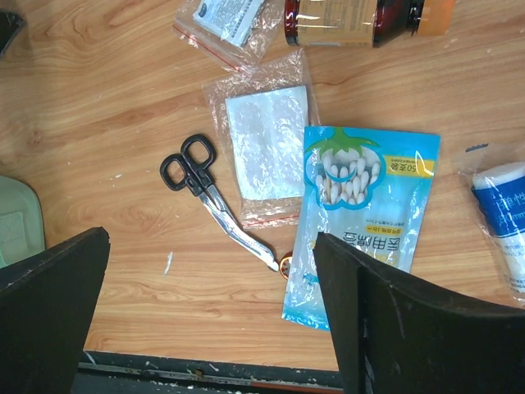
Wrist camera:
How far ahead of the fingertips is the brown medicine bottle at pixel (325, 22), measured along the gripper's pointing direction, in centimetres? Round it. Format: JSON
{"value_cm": 15}

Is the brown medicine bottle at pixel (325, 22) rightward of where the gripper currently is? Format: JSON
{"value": true}

